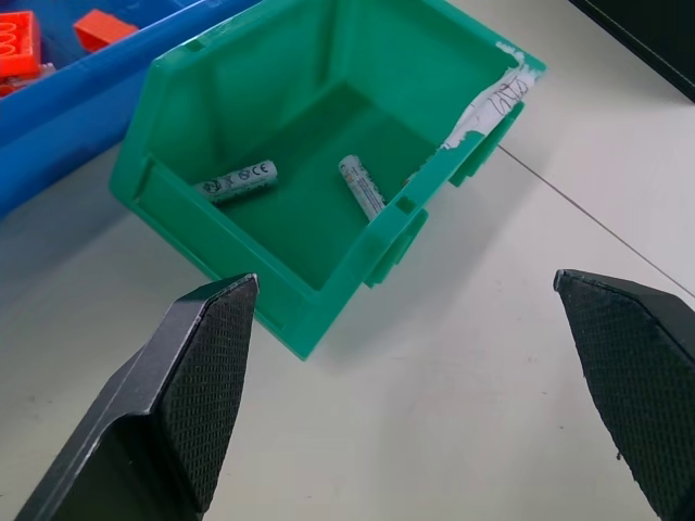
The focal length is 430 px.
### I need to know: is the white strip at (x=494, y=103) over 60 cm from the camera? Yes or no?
No.

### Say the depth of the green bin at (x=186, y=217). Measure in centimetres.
19.3 cm.

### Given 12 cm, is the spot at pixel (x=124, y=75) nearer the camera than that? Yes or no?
No.

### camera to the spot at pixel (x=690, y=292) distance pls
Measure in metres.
0.291 m.

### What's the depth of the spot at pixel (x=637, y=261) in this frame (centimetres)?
29.5 cm.

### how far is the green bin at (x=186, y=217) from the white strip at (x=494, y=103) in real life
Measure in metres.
0.167 m.

